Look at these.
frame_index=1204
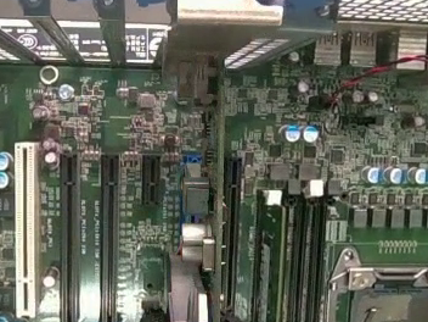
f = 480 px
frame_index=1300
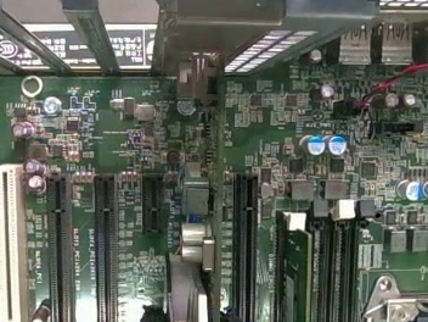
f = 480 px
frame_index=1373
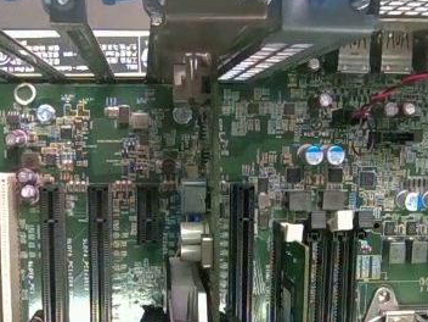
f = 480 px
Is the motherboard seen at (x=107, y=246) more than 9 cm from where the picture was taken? Yes
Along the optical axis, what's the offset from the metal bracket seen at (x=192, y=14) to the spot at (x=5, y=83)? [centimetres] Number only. 9.6
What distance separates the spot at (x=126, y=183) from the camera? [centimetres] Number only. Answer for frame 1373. 20.5
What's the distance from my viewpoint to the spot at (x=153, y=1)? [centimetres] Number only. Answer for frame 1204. 12.8
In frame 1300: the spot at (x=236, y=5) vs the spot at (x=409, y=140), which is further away spot at (x=409, y=140)
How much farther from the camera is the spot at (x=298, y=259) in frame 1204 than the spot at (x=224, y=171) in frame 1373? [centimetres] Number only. 4.7
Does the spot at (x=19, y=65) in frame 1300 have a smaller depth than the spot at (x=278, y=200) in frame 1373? Yes
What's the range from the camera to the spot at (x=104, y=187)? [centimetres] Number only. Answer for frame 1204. 23.7
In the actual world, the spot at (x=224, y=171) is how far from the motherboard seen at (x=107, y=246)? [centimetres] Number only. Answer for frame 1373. 6.0
